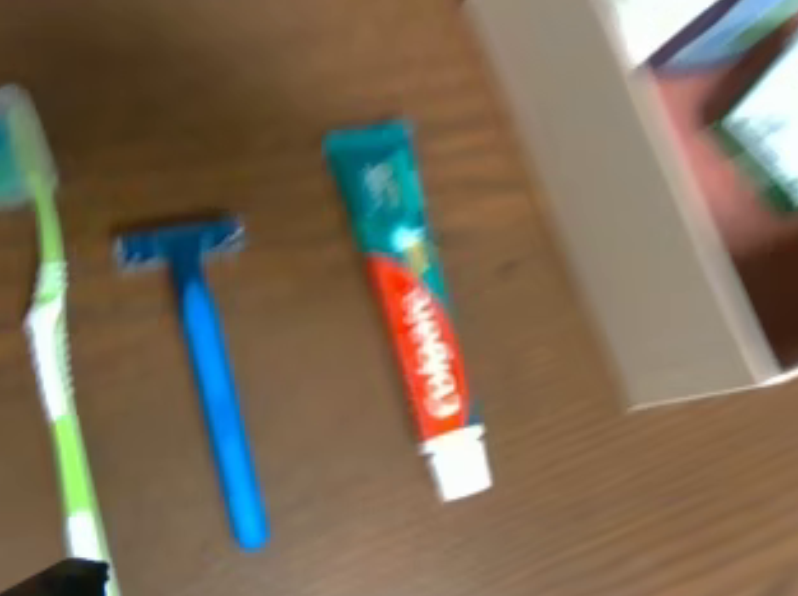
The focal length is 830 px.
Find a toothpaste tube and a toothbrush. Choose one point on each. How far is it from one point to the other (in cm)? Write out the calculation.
Toothpaste tube: at (368, 151), depth ≈ 31.7 cm
Toothbrush: at (1, 128), depth ≈ 27.2 cm
Difference across the image ≈ 11.5 cm
Depth difference = 31.7 - 27.2 = 4.5 cm
Distance = √(difference across the image² + depth difference²) = √(11.5² + 4.5²) = 12.3 cm
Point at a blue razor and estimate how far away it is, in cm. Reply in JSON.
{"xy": [182, 243], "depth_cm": 28.7}
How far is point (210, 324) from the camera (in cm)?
27.7
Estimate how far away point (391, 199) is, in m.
0.311
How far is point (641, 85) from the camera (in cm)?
26.5
